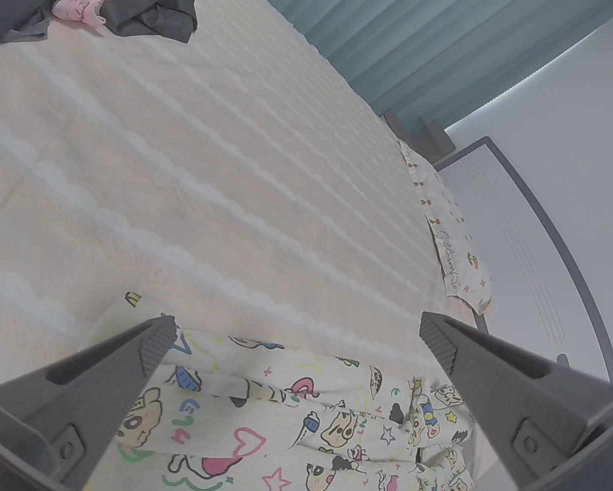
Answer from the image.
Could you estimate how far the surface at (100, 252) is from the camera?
Approximately 0.147 meters.
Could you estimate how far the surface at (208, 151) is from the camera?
Approximately 0.254 meters.
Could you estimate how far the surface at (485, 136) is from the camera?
Approximately 1.279 meters.
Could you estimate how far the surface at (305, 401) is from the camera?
Approximately 0.209 meters.
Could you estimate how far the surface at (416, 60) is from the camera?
Approximately 1.185 meters.
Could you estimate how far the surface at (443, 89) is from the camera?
Approximately 1.338 meters.
